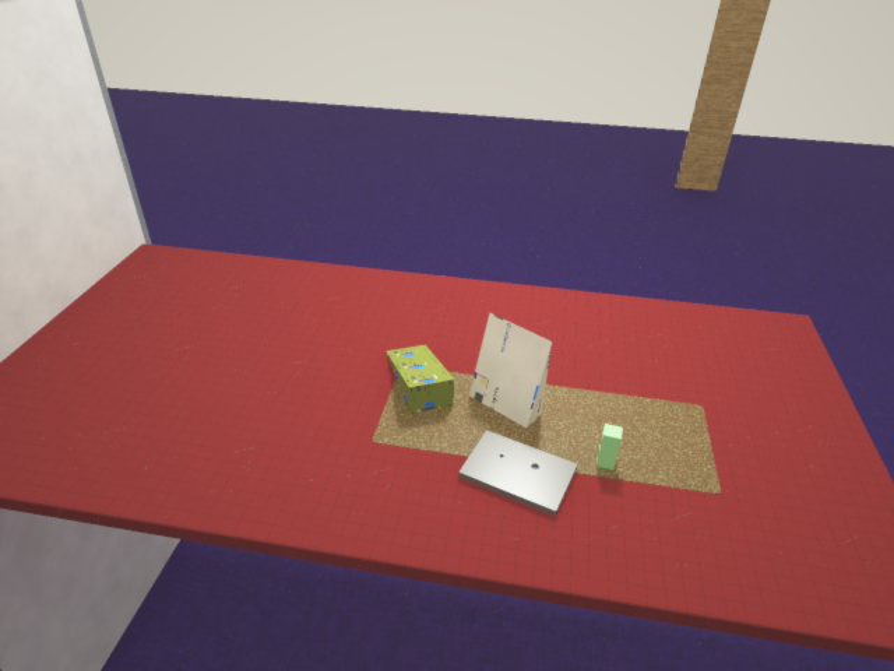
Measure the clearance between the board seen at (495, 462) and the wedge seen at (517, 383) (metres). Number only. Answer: 0.05
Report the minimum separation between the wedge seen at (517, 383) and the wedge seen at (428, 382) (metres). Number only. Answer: 0.04
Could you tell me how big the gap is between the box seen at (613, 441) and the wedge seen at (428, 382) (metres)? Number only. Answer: 0.26
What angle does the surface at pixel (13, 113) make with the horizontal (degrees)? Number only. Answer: 90
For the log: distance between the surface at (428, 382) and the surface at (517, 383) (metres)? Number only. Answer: 0.15
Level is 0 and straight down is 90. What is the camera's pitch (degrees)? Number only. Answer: 36
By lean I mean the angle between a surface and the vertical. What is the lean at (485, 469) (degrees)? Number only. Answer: 90
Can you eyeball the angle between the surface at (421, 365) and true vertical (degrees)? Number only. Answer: 72
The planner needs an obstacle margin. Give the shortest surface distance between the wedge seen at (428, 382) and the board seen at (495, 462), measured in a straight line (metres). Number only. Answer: 0.09
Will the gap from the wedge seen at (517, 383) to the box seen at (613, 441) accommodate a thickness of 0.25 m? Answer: No.
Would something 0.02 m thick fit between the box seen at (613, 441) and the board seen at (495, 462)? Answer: Yes.
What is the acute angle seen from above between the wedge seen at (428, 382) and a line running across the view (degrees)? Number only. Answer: 73
